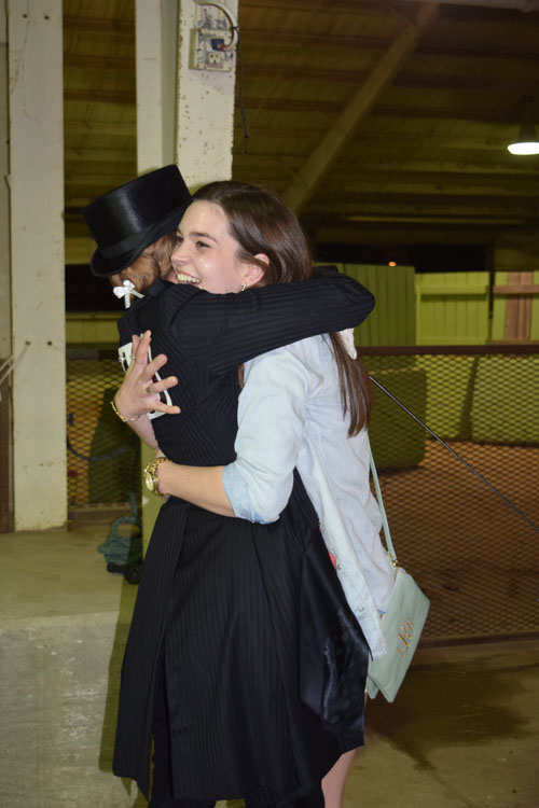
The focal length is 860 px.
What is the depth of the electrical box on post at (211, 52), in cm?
266.0
